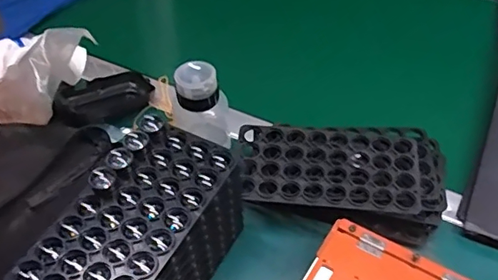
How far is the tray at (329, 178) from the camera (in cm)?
54.9
